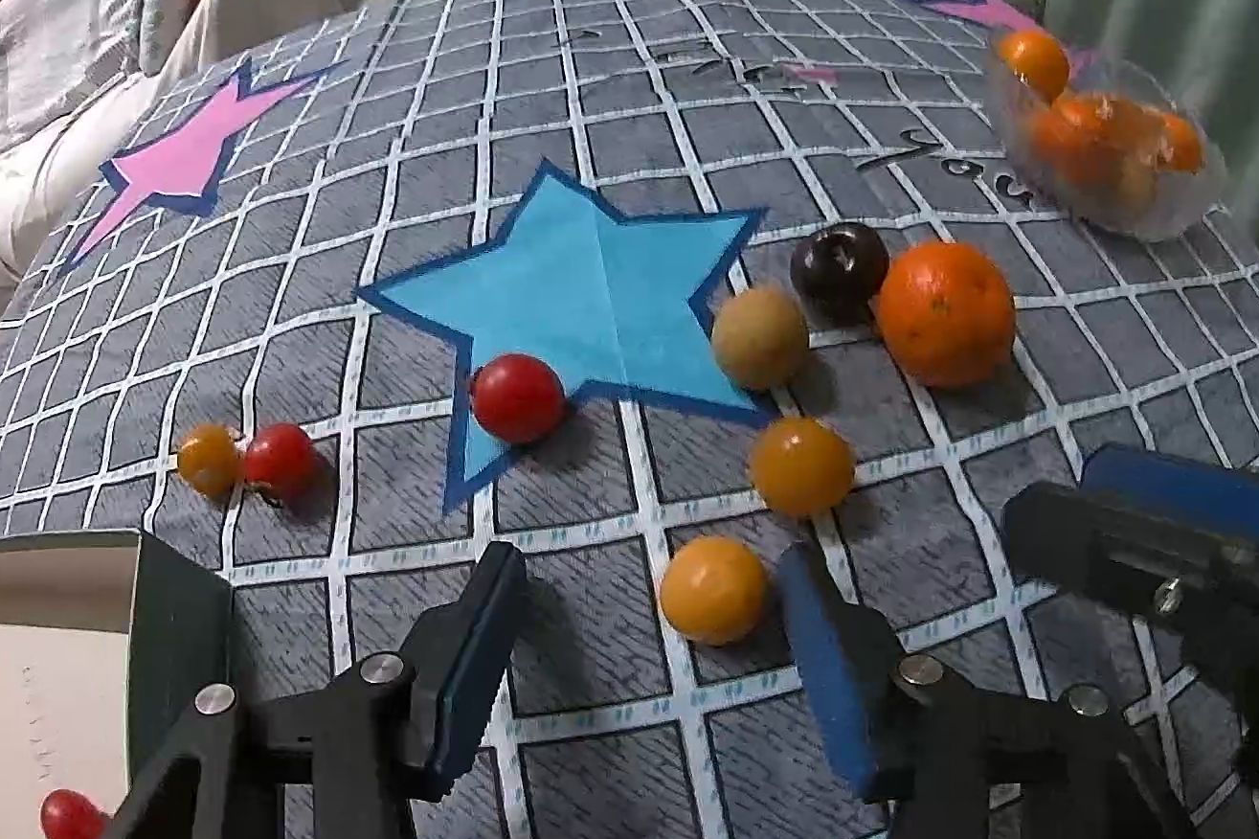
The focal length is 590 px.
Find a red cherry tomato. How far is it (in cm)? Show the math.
Pixel: (517, 393)
Opposite edges: (488, 362), (545, 433)
Apparent size = sqrt((545 - 488)^2 + (433 - 362)^2) = 91 px
Physical size ≈ 2.2 cm
Depth = focal length * physical size / apparent size = 590 * 2.2 / 91 = 14.3 cm
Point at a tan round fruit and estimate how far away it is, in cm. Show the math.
Pixel: (762, 328)
Opposite edges: (738, 295), (782, 383)
Apparent size = sqrt((782 - 738)^2 + (383 - 295)^2) = 98 px
Physical size ≈ 2.4 cm
Depth = focal length * physical size / apparent size = 590 * 2.4 / 98 = 14.4 cm
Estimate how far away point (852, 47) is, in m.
0.270
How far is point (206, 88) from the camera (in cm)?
32.7
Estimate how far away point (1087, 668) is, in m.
0.104
